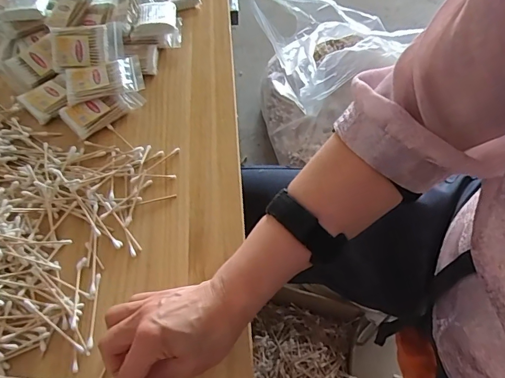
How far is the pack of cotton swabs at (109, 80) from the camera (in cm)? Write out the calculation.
Edge pixels: (66, 88), (141, 72)
True span ≈ 10.0 cm
Span in the image = sqrt((141 - 66)^2 + (88 - 72)^2) = 77 px
Focal length ≈ 420 px
Distance = focal length * true span / span in the image = 420 * 10.0 / 77 = 54.5 cm
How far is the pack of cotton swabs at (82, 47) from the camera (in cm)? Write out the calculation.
Edge pixels: (51, 51), (123, 43)
True span ≈ 9.8 cm
Span in the image = sqrt((123 - 51)^2 + (51 - 43)^2) = 72 px
Distance = focal length * true span / span in the image = 420 * 9.8 / 72 = 57.2 cm
